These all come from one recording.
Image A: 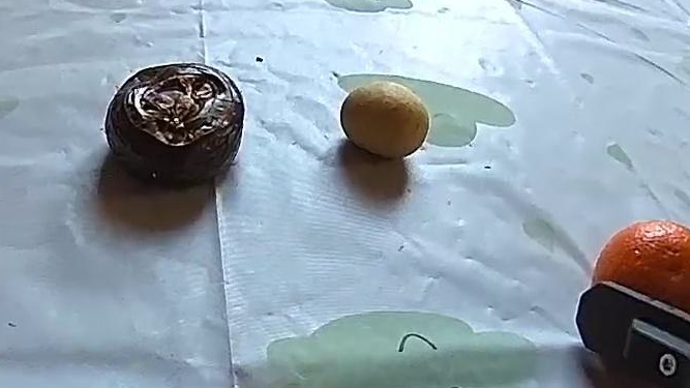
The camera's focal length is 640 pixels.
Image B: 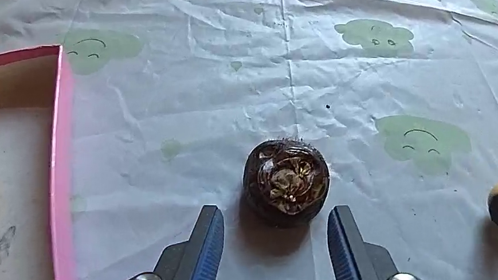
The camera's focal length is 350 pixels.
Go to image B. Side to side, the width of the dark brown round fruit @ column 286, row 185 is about 41 millimeters.
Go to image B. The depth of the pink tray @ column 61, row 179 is 146 millimeters.
